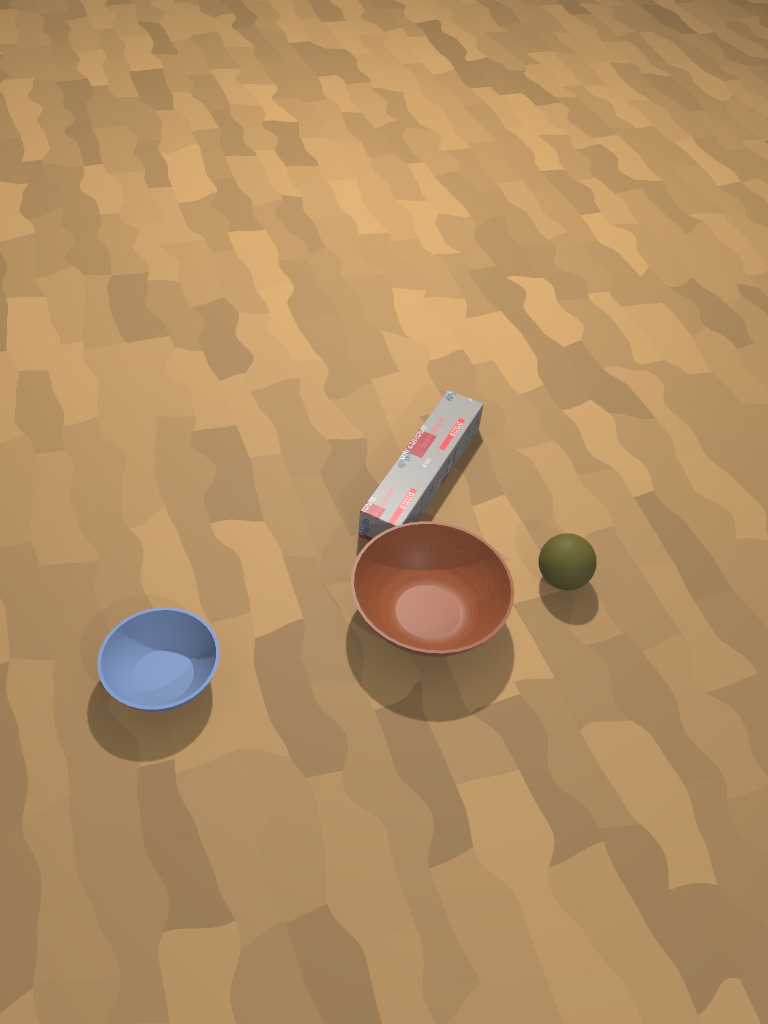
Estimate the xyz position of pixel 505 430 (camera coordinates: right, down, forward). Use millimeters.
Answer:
(142, -95, 1088)

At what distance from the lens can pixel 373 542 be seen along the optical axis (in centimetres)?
90.1

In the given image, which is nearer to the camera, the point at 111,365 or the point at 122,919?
the point at 122,919

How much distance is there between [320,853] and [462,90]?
1.39 metres

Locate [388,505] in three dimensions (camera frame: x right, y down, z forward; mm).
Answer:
(5, -7, 944)

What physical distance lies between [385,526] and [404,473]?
0.07 m

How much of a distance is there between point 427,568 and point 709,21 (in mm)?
1624

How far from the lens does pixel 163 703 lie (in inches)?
32.22

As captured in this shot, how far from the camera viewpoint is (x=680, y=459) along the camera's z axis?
1076mm

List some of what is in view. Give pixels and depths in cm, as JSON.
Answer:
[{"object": "bowl", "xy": [158, 659], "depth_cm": 85.0}, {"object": "box", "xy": [422, 466], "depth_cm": 98.4}]

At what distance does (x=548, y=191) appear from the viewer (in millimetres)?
1454

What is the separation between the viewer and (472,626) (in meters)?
0.89

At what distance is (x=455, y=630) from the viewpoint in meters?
0.89

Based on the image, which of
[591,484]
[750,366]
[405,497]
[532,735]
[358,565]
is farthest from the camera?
[750,366]

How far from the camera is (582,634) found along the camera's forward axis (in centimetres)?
90.5

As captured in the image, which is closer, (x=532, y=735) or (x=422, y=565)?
(x=532, y=735)

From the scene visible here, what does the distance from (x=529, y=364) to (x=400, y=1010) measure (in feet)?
2.48

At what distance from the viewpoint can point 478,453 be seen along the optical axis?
3.478ft
